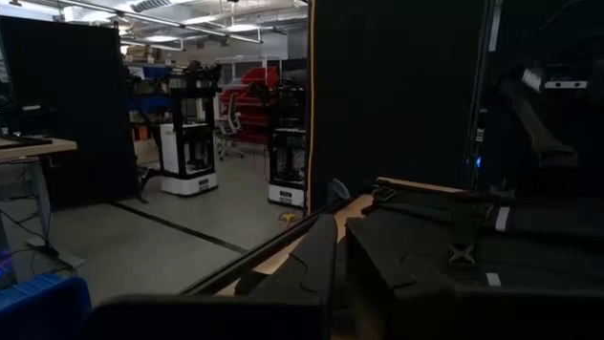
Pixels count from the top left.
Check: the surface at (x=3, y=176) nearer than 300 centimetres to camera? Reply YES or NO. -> YES
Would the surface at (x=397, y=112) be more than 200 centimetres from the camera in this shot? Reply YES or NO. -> NO
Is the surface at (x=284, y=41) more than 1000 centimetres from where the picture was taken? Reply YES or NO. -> NO
